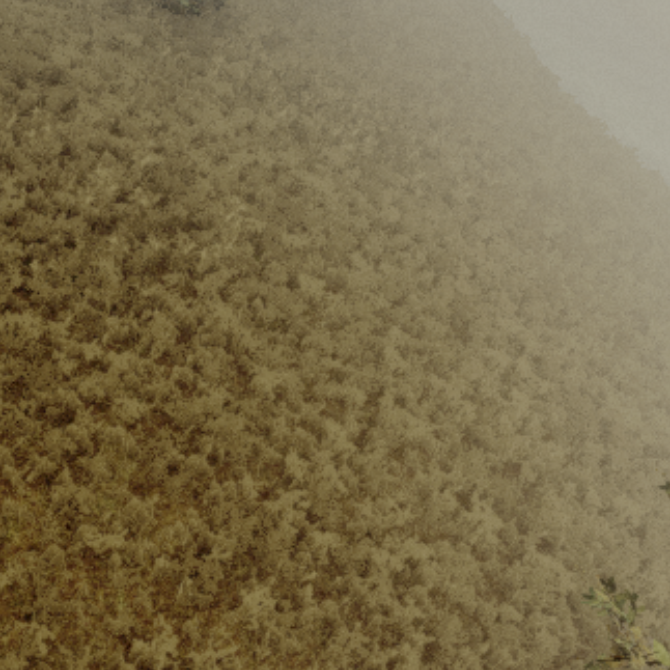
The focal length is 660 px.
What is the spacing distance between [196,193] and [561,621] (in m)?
9.65

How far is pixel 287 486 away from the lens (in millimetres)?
10639

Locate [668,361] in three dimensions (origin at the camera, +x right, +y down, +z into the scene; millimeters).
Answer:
(8581, 624, 16885)

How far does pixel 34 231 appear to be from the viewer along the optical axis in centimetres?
1102

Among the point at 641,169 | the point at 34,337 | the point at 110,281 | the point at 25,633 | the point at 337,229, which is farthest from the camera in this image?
the point at 641,169

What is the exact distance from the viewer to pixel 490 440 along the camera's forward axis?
41.4ft

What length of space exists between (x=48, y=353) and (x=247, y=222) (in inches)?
169

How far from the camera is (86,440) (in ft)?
30.8

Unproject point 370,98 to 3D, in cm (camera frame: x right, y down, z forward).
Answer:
(109, -729, 1942)

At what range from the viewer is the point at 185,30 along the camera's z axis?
1677 centimetres

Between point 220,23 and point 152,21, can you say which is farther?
point 220,23

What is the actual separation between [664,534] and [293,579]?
7.35 meters

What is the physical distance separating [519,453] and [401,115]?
1097cm

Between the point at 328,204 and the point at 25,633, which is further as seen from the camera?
the point at 328,204

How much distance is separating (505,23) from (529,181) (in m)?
15.6

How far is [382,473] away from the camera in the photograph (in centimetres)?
1127

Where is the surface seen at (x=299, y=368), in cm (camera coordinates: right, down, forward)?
(-58, 49, 1196)

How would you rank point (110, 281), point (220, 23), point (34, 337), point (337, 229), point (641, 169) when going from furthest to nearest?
point (641, 169) > point (220, 23) > point (337, 229) > point (110, 281) > point (34, 337)

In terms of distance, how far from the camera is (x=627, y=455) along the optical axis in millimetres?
14128

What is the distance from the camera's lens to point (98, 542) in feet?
28.2

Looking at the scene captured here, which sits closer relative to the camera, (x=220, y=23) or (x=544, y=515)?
(x=544, y=515)

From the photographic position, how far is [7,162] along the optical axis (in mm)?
12024

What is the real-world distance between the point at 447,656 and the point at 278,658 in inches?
98.5
